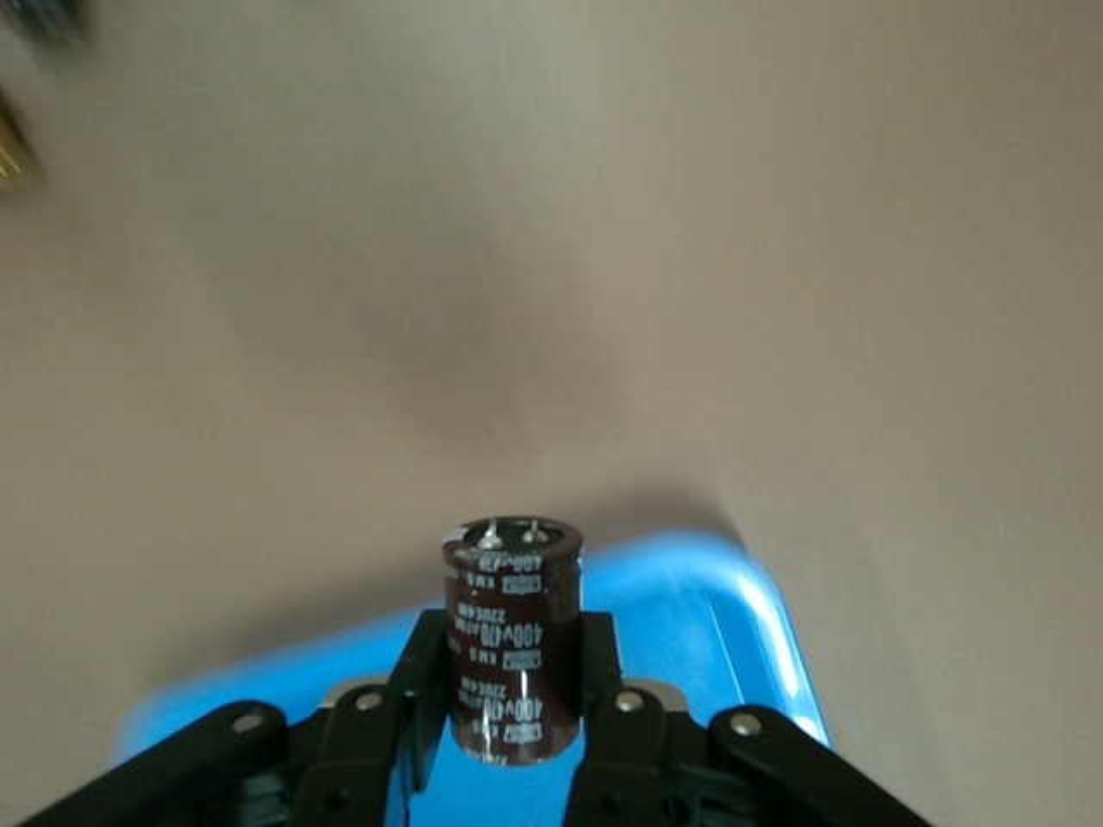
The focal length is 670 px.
Query: To pick up the dark brown capacitor, how wide is it across? Reply in plain English.
Result: Best guess: 2.8cm.
Query: Quick question, how long is the dark brown capacitor? Reply in plain English.
Result: Maybe 5.1cm.
Query: What is the distance between the camera and the blue tray? Reply in plain English.
Result: 23.9cm from the camera.
Query: What's the range from the camera to the dark brown capacitor? Reply in plain English.
Result: Approximately 13.3cm.
